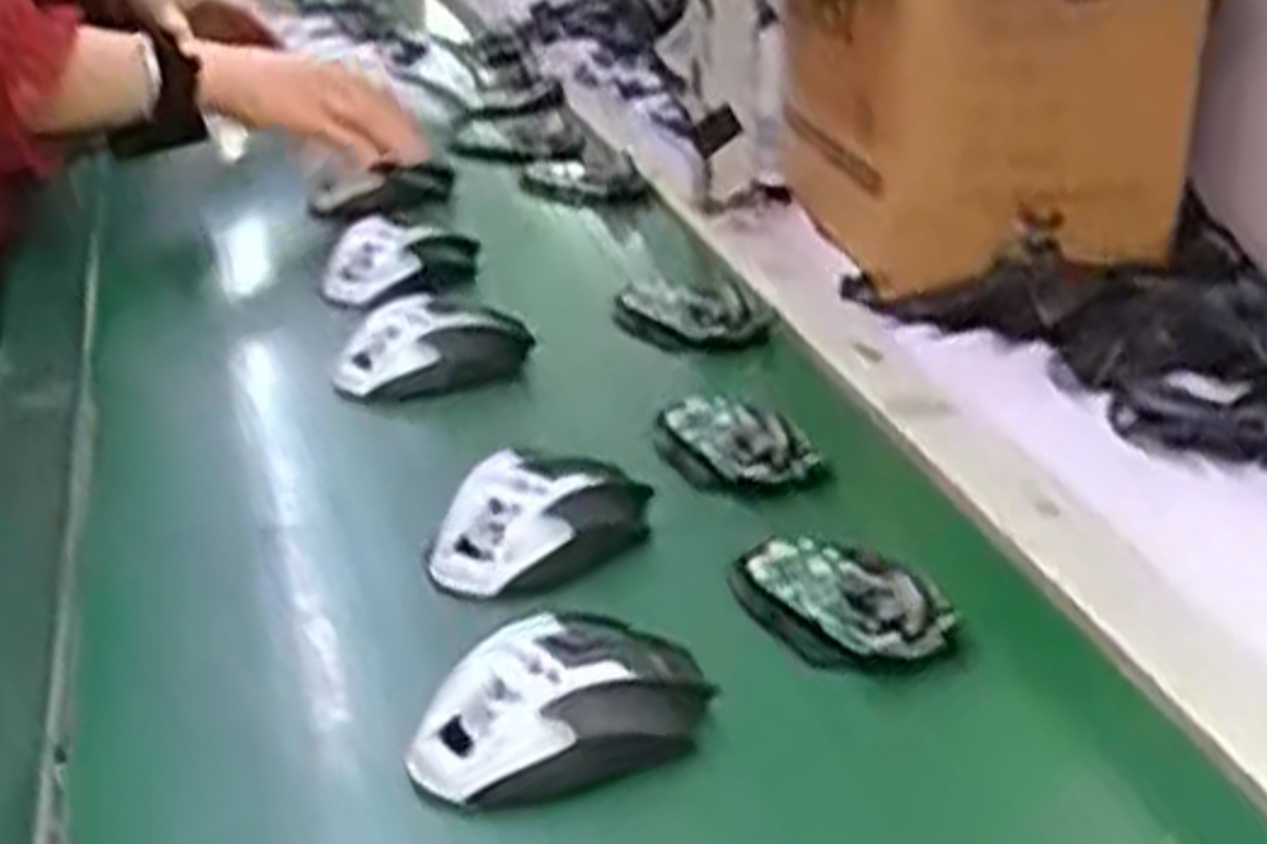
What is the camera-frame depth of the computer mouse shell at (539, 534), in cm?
77.4
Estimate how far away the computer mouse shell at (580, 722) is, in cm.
63.6
